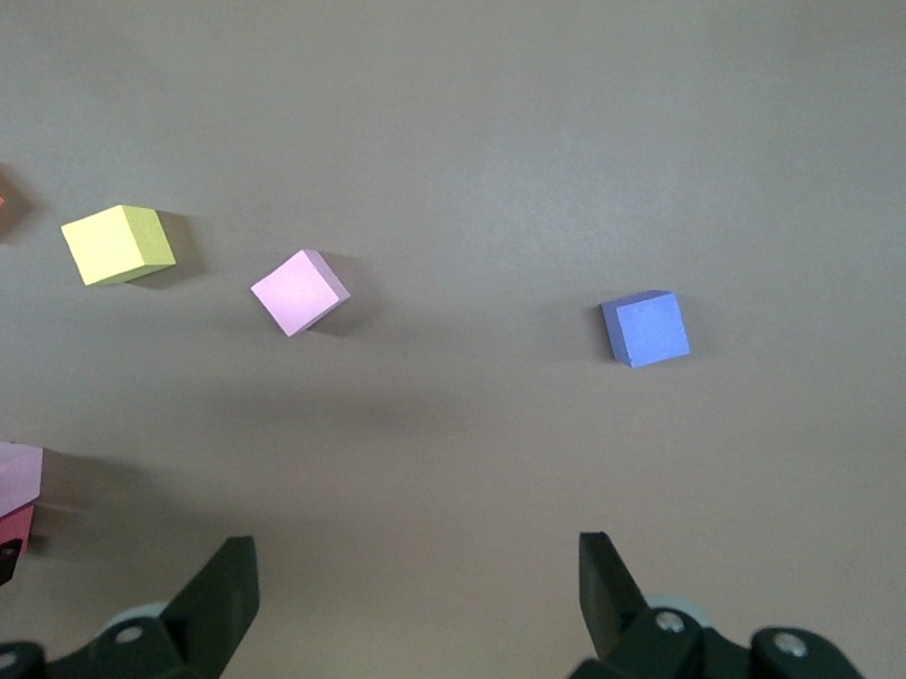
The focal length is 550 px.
[request] how far is the purple block @ x=646, y=330 off the gripper centerline, left or right?
[reply] 19.5 centimeters to the right
[request] How far sideways, vertically and forward or back is the pink block @ x=300, y=292 from the tool tip?
[reply] 13.3 centimeters to the left; 6.5 centimeters up; 36.5 centimeters forward
[request] What is the distance between the camera and the purple block @ x=646, y=330?
[reply] 52.1 centimeters
